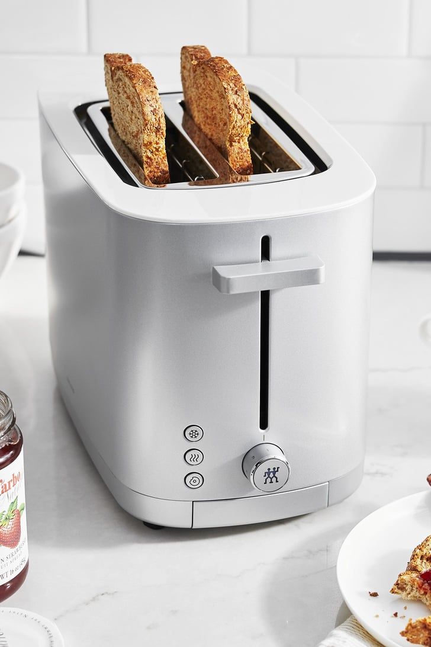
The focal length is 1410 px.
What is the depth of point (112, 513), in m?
0.857
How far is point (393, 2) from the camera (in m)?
1.129
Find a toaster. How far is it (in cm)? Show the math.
Position in the image: (211, 310)
Opposite edges: (171, 86), (249, 520)
Span in the image = √((249 - 171)² + (520 - 86)²) = 441 px
Real span ≈ 25.0 cm
Depth = focal length · real span / span in the image = 1410 · 25.0 / 441 = 79.9 cm
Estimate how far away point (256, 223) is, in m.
0.754
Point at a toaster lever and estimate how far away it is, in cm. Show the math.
Position in the image: (268, 275)
Opposite edges: (212, 281), (324, 269)
Span in the image = √((324 - 212)² + (281 - 269)²) = 113 px
Real span ≈ 6.0 cm
Depth = focal length · real span / span in the image = 1410 · 6.0 / 113 = 74.9 cm
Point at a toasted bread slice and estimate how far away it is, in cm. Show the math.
Position in the image: (138, 115)
Opposite edges: (118, 54), (161, 183)
Span in the image = √((161 - 118)² + (183 - 54)²) = 136 px
Real span ≈ 8.0 cm
Depth = focal length · real span / span in the image = 1410 · 8.0 / 136 = 82.9 cm
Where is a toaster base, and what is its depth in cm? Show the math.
Position in the image: (221, 506)
Opposite edges: (108, 487), (348, 496)
Span in the image = √((348 - 108)² + (496 - 487)²) = 240 px
Real span ≈ 14.1 cm
Depth = focal length · real span / span in the image = 1410 · 14.1 / 240 = 82.8 cm
